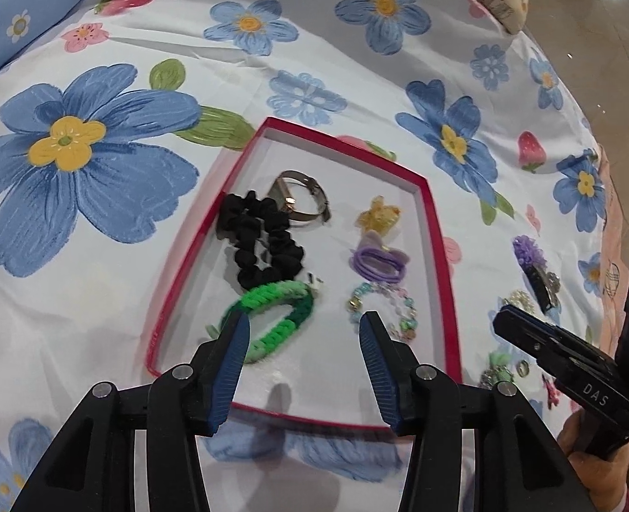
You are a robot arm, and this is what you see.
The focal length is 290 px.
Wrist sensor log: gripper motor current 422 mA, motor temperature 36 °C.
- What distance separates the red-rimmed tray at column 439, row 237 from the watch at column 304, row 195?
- 5.8 in
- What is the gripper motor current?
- 422 mA
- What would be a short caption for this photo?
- Open gripper above a tray of accessories
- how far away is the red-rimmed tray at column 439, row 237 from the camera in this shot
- 10.9 in
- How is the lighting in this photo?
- The lighting is rather dim, but the main objects can still be made out.
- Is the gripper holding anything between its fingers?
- No, the gripper's fingers are open and nothing is gripped between them.
